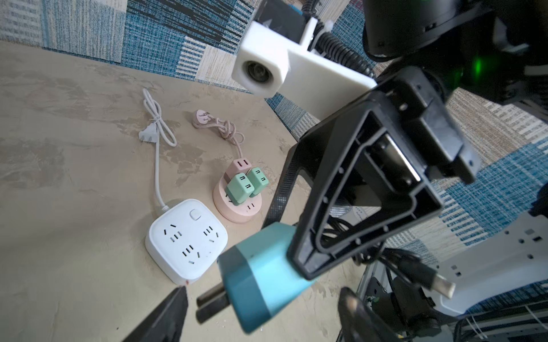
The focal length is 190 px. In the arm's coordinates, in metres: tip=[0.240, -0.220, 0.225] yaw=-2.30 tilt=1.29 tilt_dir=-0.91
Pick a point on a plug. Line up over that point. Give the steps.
Plug: pixel (260, 272)
Where the gripper would land: (261, 275)
Error right in the picture: about -0.007 m
Error up in the picture: about -0.002 m
Picture right, in the arm's axes = (cos(yaw), sin(yaw)) = (cos(-2.30), sin(-2.30)) = (-0.666, -0.746)
Picture up, in the arm's axes = (-sin(yaw), cos(yaw)) = (0.746, -0.666)
Move = error right * picture right + error up * picture up = -0.007 * (-0.666, -0.746) + (-0.002) * (0.746, -0.666) = (0.003, 0.007) m
Goal = tip + move = (0.240, -0.220) + (0.003, 0.007) = (0.243, -0.213) m
Distance to move = sqrt(0.003^2 + 0.007^2) = 0.008 m
Lined up to begin with (within 0.02 m)? 0.008 < 0.02, so yes
